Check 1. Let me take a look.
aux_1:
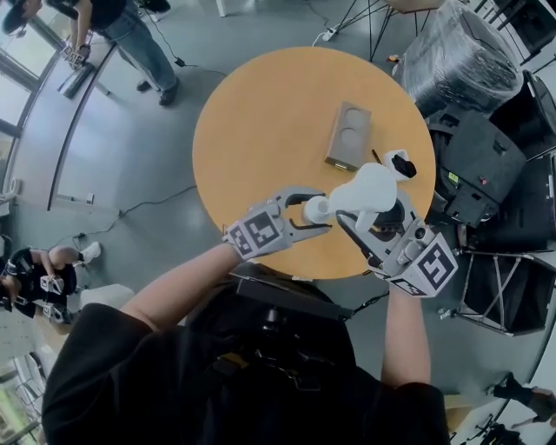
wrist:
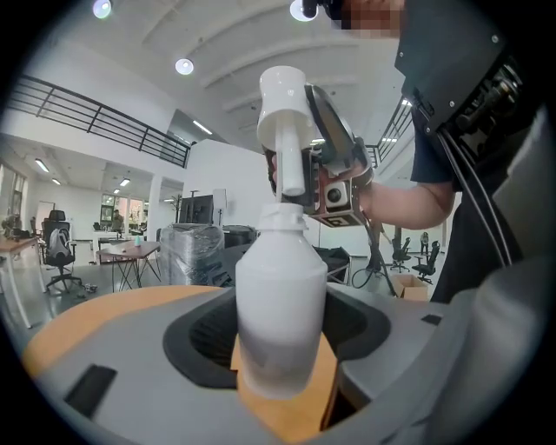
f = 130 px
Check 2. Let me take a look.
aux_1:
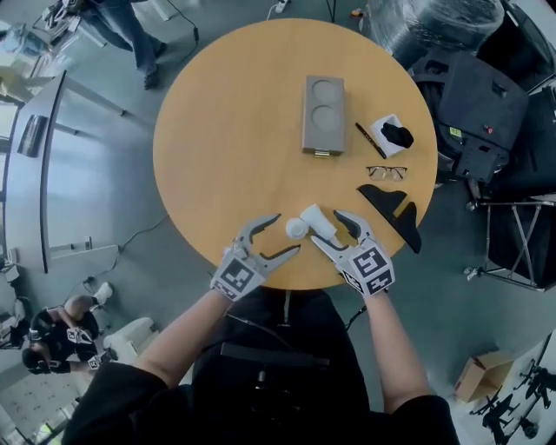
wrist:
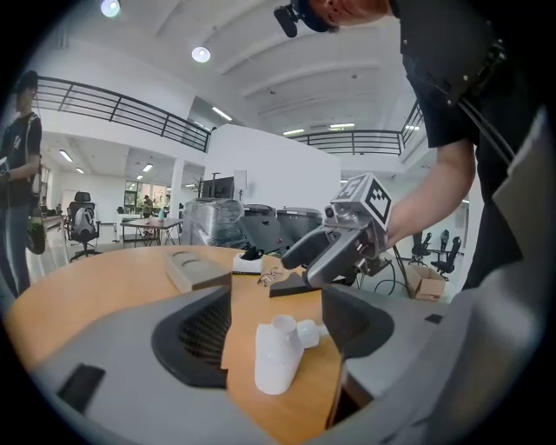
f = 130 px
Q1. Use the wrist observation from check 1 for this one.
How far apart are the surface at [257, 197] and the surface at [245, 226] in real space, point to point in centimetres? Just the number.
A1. 104

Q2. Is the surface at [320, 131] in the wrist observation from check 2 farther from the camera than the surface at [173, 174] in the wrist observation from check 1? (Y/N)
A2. Y

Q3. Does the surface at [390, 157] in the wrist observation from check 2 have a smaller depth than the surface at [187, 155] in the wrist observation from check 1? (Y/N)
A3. Y

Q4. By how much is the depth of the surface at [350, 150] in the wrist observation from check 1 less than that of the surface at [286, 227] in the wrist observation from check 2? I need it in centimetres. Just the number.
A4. 197

